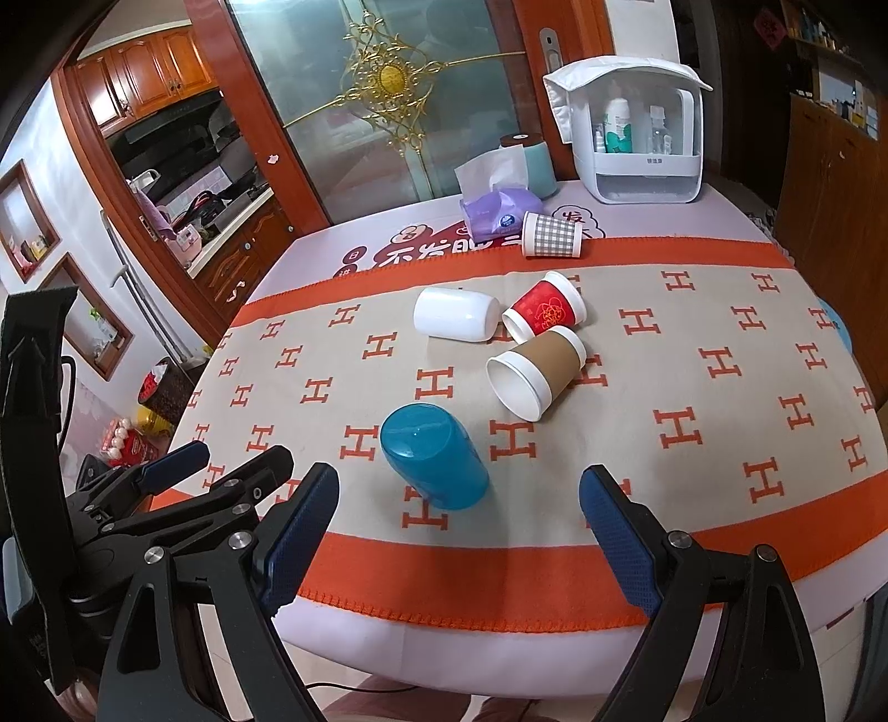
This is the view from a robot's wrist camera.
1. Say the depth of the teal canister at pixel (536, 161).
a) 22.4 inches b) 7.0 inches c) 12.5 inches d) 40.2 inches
a) 22.4 inches
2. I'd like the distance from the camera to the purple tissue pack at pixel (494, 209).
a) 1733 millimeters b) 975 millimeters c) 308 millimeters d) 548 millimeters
d) 548 millimeters
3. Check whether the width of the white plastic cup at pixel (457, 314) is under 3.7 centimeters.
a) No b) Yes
a) No
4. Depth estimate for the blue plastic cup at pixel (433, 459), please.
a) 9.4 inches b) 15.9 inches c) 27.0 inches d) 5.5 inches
a) 9.4 inches
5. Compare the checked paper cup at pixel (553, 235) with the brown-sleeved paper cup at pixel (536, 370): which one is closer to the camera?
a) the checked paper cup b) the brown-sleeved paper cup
b) the brown-sleeved paper cup
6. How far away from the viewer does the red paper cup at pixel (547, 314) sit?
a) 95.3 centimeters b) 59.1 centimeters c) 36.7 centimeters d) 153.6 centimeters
c) 36.7 centimeters
